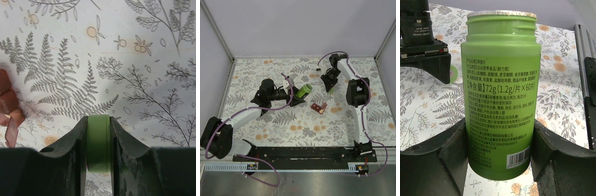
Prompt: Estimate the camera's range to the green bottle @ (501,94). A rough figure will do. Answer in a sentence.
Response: It's roughly 9cm from the lens.

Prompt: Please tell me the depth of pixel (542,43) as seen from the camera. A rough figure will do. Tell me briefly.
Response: Approximately 57cm.

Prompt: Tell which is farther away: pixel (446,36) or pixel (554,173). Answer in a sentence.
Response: Pixel (446,36) is farther.

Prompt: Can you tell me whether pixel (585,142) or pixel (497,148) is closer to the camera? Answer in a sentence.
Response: It looks like pixel (497,148) is nearer.

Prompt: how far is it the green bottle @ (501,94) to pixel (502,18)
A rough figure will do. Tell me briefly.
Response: Looks like 4cm.

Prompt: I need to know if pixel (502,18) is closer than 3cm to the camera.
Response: no

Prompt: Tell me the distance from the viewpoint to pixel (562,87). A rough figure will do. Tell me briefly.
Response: Somewhere near 46cm.

